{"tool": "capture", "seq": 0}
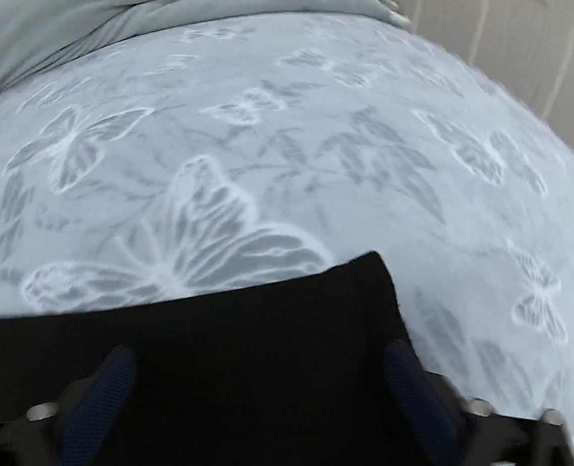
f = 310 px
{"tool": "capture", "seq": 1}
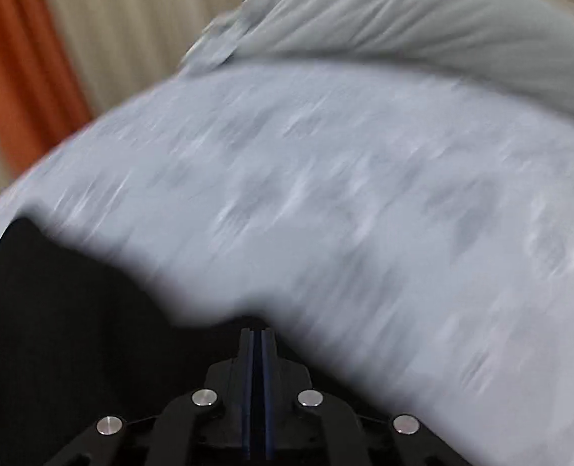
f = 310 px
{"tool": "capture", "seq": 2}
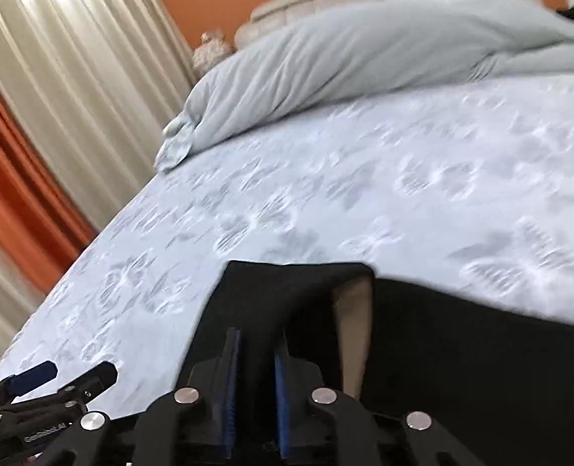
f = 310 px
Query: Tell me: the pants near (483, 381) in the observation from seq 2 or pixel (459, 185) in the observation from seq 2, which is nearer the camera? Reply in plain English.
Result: The pants near (483, 381) in the observation from seq 2.
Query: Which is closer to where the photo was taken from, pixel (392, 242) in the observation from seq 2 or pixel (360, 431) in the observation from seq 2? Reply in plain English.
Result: Closer: pixel (360, 431) in the observation from seq 2
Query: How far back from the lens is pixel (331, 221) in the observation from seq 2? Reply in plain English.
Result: It's about 411 millimeters away.
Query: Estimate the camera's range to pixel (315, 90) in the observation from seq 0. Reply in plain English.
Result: It's 265 millimeters away.
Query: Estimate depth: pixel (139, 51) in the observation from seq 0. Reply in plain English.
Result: Close to 369 millimeters.
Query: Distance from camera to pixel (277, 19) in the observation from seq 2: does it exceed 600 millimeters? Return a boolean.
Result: True
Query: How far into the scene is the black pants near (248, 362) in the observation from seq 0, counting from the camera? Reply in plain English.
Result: Close to 111 millimeters.
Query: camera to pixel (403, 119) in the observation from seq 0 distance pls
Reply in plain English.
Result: I'd say 241 millimeters.
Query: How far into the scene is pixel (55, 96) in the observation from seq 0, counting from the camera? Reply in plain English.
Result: I'd estimate 284 millimeters.
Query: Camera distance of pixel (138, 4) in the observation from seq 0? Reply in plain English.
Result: The camera is 417 millimeters from pixel (138, 4) in the observation from seq 0.
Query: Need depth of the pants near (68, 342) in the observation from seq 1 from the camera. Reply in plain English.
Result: The camera is 164 millimeters from the pants near (68, 342) in the observation from seq 1.
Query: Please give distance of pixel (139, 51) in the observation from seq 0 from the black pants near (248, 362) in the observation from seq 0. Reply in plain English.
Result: About 462 millimeters.
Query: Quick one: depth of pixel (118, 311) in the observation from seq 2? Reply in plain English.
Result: I'd say 437 millimeters.
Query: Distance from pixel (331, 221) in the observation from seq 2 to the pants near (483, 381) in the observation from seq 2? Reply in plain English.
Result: 280 millimeters
